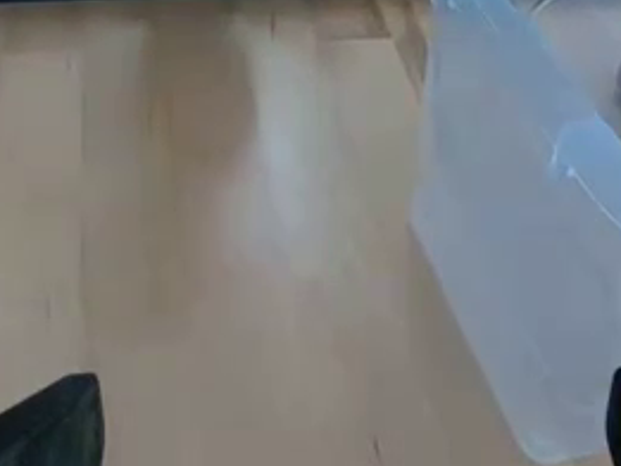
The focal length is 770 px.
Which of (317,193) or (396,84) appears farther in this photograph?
(396,84)

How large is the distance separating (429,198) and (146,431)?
17.6 centimetres

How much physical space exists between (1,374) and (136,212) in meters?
0.10

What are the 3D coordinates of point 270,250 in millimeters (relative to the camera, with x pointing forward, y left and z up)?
(366, 19, -9)

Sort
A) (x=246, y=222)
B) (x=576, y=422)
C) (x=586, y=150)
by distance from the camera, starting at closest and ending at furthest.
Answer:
(x=586, y=150) < (x=576, y=422) < (x=246, y=222)

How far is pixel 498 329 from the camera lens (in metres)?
0.33

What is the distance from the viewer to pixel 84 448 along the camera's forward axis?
0.310 ft

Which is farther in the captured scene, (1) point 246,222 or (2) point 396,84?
(2) point 396,84

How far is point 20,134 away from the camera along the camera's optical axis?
16.12 inches

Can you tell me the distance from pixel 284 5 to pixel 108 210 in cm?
21.3

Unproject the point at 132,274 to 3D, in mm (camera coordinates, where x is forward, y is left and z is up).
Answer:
(349, 81, -19)

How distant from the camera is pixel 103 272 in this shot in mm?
349

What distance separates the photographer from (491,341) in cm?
33.5

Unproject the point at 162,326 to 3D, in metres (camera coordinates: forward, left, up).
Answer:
(0.330, 0.064, -0.041)

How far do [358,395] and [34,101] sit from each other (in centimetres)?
25.0

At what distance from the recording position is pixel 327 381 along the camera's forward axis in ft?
1.04

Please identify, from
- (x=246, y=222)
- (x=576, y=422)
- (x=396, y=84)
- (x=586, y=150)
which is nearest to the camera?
(x=586, y=150)

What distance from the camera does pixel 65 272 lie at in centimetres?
34.7

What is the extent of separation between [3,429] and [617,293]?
0.19 meters

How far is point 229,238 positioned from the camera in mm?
369

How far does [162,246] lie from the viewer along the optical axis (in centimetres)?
36.2

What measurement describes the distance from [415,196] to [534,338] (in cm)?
12.0
